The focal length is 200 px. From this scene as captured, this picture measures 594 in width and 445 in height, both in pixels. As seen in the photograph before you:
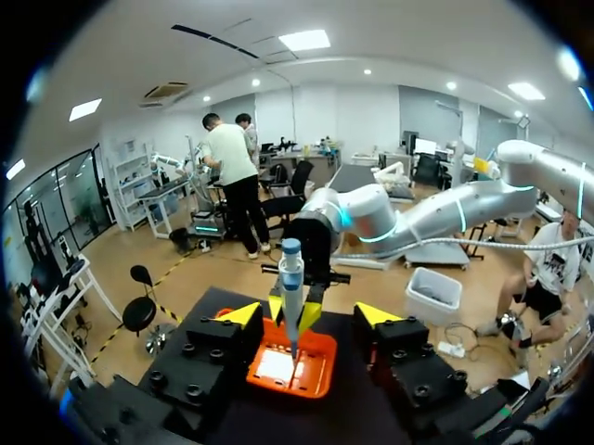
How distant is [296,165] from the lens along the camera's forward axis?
144.47 inches

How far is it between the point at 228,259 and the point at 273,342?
5.963 ft

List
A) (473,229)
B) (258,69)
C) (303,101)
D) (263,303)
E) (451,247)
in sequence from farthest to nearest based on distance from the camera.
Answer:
(303,101) → (258,69) → (451,247) → (473,229) → (263,303)

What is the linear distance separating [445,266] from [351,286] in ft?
3.64

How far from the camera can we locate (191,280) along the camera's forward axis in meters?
1.77

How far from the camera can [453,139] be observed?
11.836 ft

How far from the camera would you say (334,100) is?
3.81 metres

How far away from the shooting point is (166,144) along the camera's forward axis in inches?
146.06

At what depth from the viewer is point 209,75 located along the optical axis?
2.38 m

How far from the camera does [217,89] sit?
316.1 centimetres

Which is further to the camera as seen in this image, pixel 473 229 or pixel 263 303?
pixel 473 229

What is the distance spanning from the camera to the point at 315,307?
0.23 metres

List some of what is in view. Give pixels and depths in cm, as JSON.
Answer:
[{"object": "pipette", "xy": [292, 288], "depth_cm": 18.7}]

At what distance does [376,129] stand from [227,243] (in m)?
4.12

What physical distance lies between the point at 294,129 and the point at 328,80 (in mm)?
1580

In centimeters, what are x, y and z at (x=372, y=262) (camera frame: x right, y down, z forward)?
(63.7, 30.0, 180.6)

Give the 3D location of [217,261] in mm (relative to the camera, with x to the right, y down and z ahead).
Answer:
(-991, 339, 2034)

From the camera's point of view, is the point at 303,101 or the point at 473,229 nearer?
the point at 473,229
